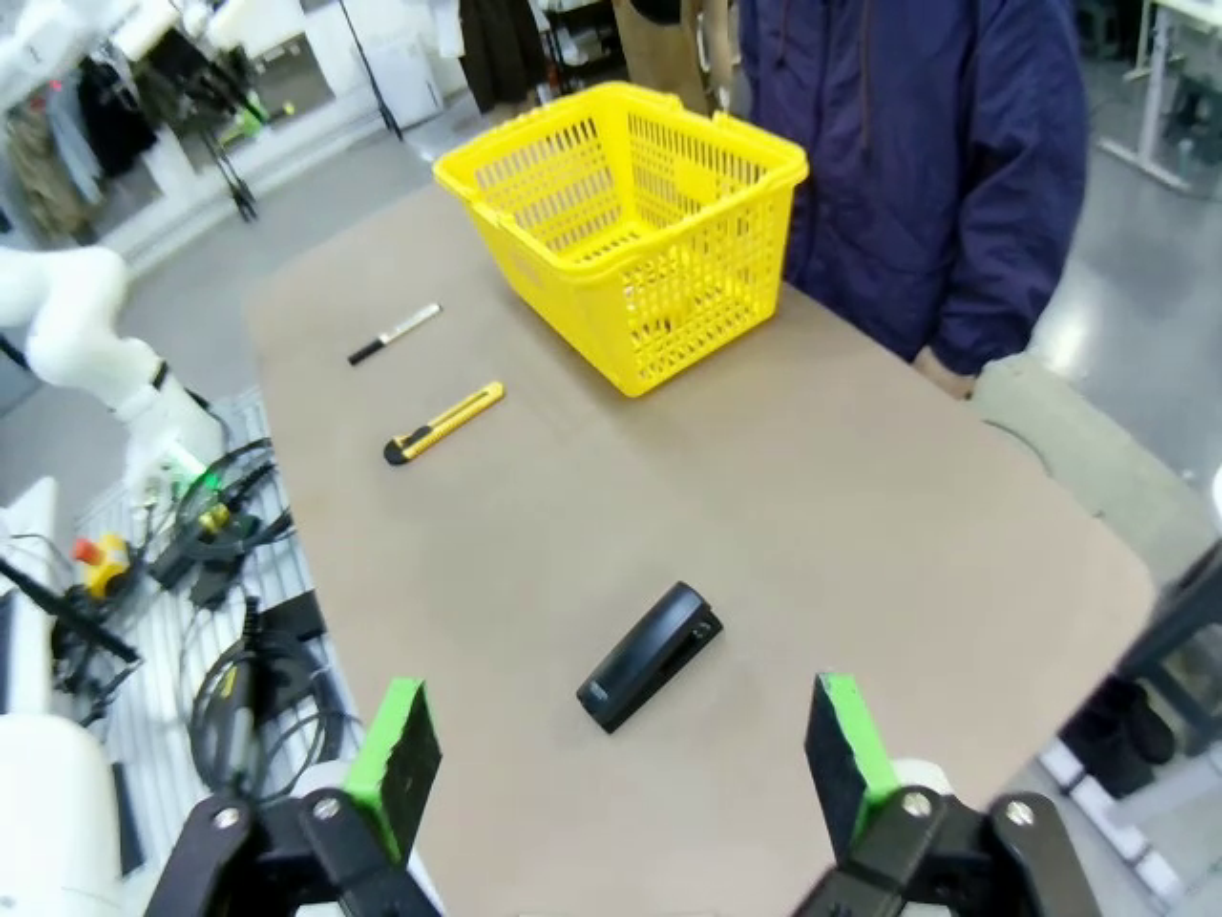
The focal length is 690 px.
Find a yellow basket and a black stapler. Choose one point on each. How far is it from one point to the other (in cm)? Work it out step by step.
Yellow basket: at (631, 214), depth ≈ 85.8 cm
Black stapler: at (676, 629), depth ≈ 47.1 cm
Offset across the image ≈ 44.4 cm
Depth offset = 85.8 - 47.1 = 38.7 cm
Distance = √(offset across the image² + depth offset²) = √(44.4² + 38.7²) = 58.9 cm
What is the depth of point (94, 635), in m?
0.632
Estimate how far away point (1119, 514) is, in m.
1.385
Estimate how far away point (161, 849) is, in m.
0.617
